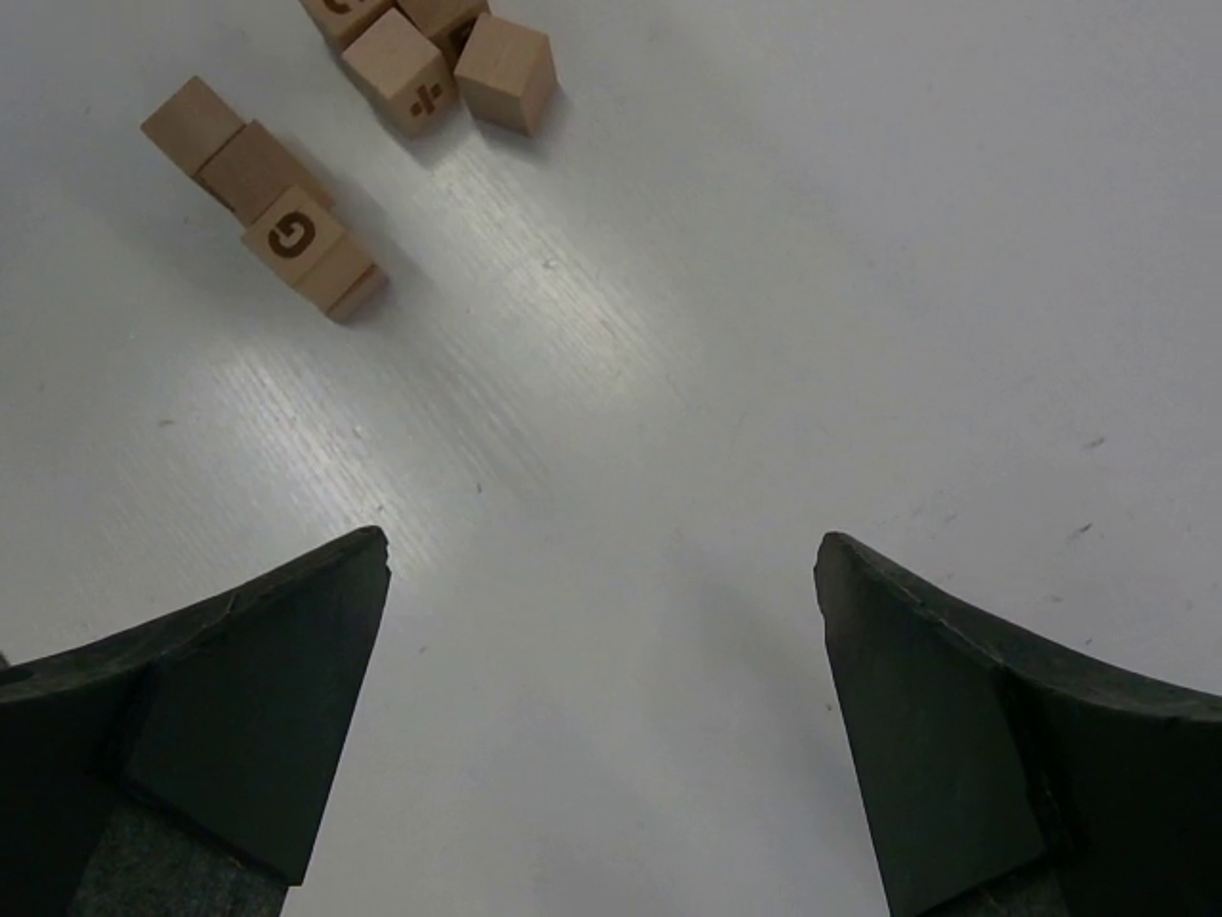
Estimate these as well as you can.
Prompt: Looking at the picture, what's the actual width of the plain light-tan wooden cube located at (193, 125)?
(a) 11 cm
(b) 7 cm
(c) 3 cm
(d) 5 cm
Response: c

Prompt: how far away is the plain block located at (249, 176) from the plain light-tan wooden cube located at (193, 125)
(a) 3 cm
(b) 6 cm
(c) 2 cm
Response: a

